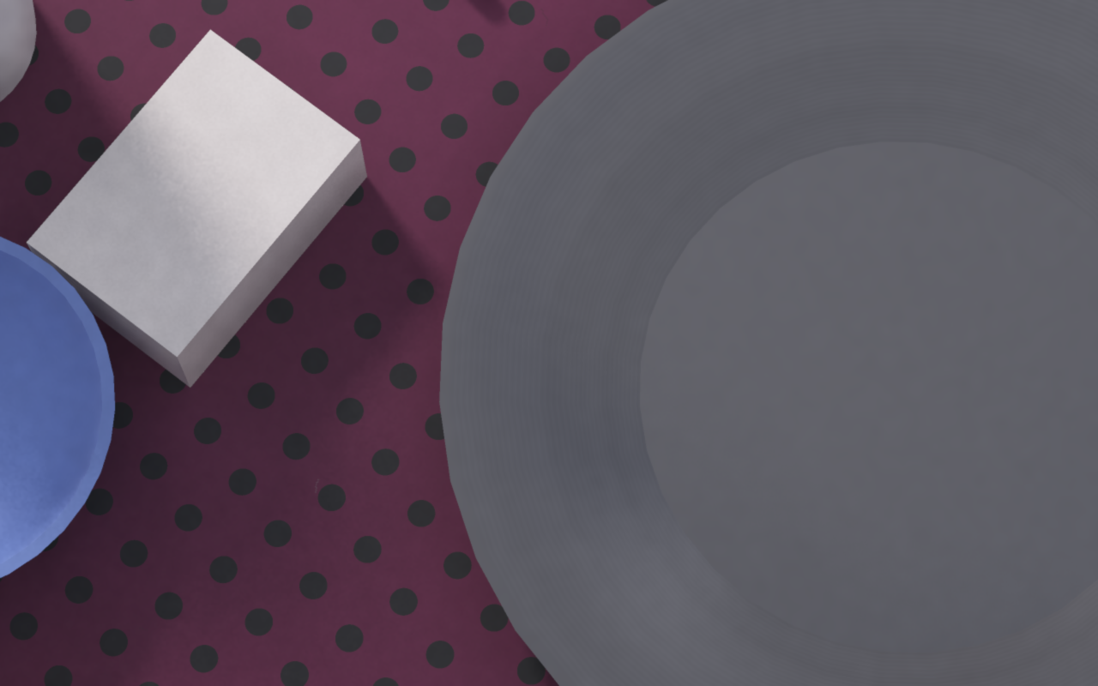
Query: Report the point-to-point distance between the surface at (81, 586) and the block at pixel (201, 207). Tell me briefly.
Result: Estimated: 9.4cm.
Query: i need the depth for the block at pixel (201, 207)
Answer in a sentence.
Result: I'd say 74.6cm.
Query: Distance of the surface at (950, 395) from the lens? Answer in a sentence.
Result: The surface at (950, 395) sits about 75.4cm away.
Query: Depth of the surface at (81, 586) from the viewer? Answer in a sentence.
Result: It's 74.6cm away.
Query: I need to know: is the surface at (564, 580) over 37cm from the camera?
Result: Yep
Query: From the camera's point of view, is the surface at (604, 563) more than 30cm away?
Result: Yep
